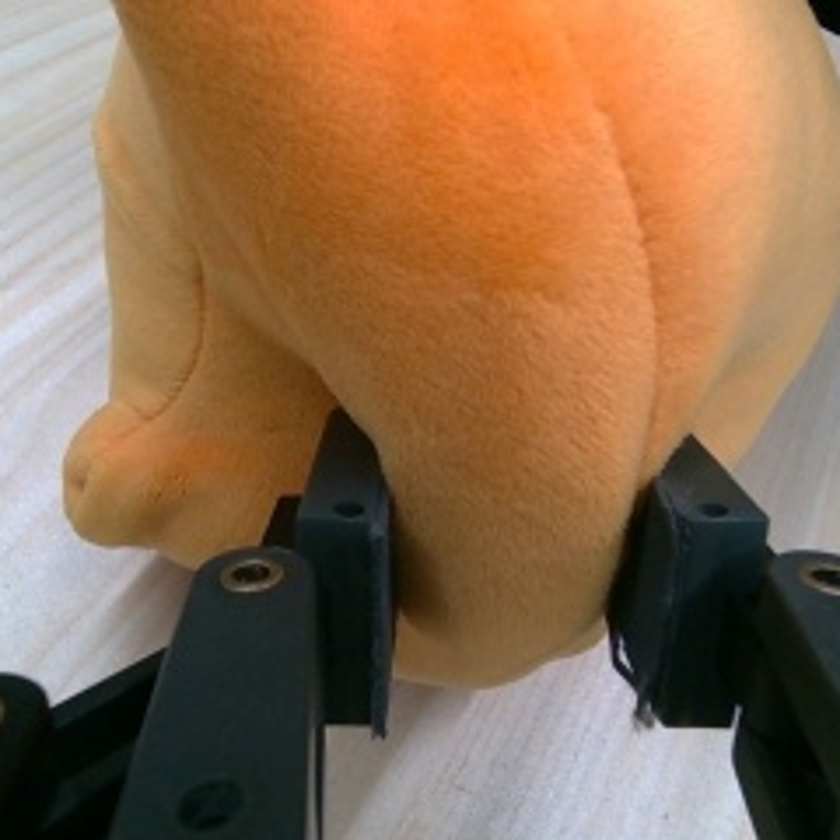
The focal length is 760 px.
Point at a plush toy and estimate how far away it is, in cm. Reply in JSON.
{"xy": [477, 264], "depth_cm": 6.8}
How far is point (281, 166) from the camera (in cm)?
6.6
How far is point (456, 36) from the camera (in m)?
0.06
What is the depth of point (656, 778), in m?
0.14
